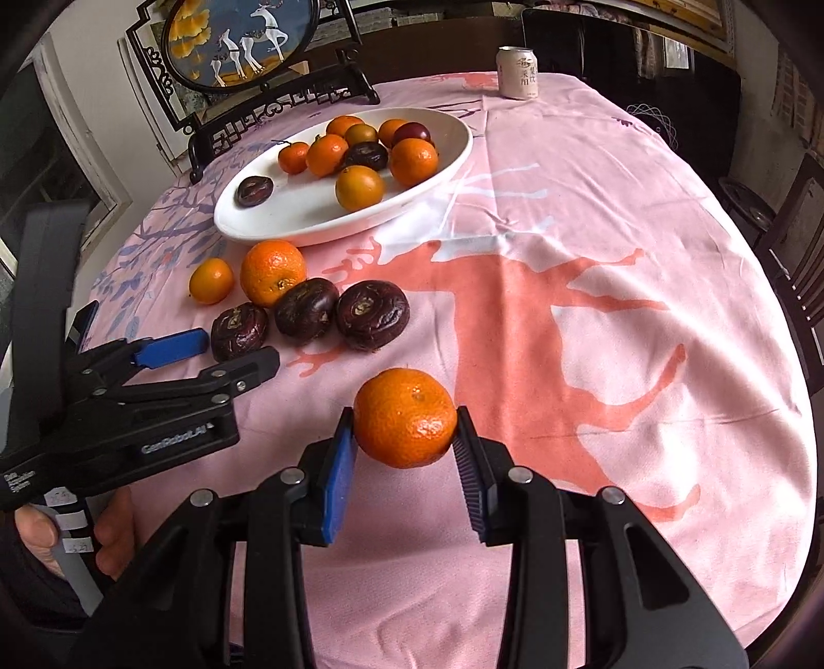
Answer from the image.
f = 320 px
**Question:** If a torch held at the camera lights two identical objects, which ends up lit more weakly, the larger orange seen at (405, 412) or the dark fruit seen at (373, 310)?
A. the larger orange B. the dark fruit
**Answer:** B. the dark fruit

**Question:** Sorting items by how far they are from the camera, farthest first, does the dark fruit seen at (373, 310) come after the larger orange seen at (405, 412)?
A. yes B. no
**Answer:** B. no

